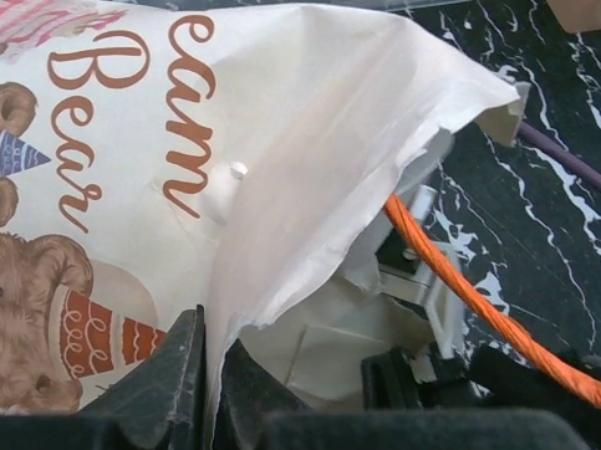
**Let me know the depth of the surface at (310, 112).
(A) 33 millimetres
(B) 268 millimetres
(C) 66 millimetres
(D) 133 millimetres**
(D) 133 millimetres

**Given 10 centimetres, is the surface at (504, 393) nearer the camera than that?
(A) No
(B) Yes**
(A) No

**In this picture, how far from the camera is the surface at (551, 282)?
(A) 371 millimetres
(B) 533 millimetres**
(A) 371 millimetres

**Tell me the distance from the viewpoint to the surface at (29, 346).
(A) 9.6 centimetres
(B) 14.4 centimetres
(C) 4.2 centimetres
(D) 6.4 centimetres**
(B) 14.4 centimetres

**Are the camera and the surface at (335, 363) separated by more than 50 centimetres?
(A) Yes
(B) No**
(B) No

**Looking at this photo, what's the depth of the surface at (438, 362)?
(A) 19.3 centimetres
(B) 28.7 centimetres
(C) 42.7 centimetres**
(A) 19.3 centimetres

